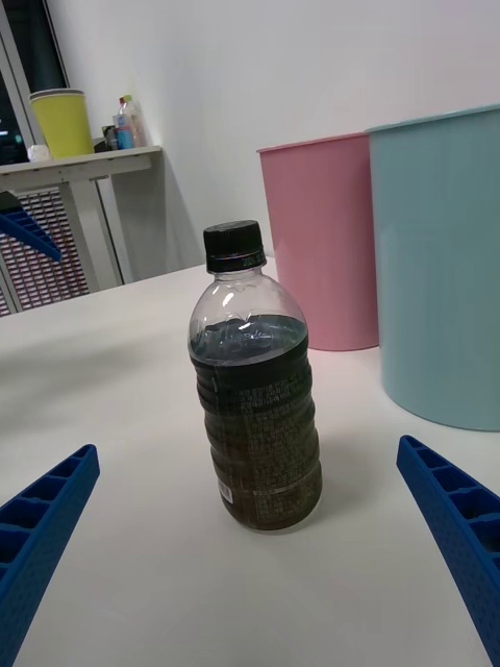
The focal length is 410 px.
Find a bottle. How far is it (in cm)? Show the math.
Position in the image: (253, 385)
Edge pixels: (197, 382), (310, 370)
Span in pixels = √((310 − 197)² + (382 − 370)²) = 114 px
Physical span ≈ 6.3 cm
Distance from the camera = focal length × physical span ÷ span in pixels = 410 × 6.3 ÷ 114 = 22.7 cm
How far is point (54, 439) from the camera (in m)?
0.383
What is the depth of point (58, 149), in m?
1.544
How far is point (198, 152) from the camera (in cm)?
119.2
